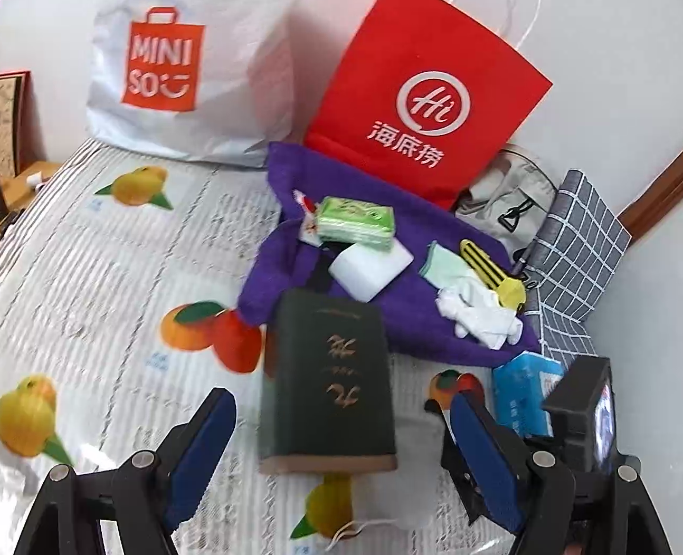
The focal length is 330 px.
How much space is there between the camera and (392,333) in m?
0.276

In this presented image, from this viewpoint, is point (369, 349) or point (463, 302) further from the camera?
point (463, 302)

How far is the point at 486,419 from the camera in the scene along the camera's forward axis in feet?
0.281

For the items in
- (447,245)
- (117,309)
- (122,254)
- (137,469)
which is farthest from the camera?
(447,245)

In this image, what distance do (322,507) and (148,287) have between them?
0.219m

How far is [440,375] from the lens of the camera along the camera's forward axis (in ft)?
1.021

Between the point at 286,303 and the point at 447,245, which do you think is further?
the point at 447,245

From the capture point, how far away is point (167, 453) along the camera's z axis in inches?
2.70

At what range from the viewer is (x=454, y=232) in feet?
1.450

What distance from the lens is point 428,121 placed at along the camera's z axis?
34.5cm

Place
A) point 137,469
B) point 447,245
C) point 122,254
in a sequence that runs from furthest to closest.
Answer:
point 447,245
point 122,254
point 137,469

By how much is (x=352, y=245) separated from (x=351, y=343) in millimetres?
136

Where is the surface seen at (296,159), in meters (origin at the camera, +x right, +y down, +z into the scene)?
(-0.050, -0.133, 0.346)

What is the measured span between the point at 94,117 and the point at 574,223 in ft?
2.128

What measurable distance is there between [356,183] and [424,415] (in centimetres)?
27.5

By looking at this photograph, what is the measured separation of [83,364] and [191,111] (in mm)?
235

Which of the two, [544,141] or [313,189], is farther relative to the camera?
[544,141]

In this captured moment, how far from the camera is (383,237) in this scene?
308mm

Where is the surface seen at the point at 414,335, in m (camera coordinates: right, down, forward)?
(0.065, 0.052, 0.282)

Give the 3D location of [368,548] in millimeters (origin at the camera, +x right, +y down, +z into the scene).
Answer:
(20, 204, 182)

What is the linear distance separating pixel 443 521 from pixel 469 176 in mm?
408

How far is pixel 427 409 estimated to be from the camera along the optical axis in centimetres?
28.1

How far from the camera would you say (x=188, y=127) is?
0.270 meters
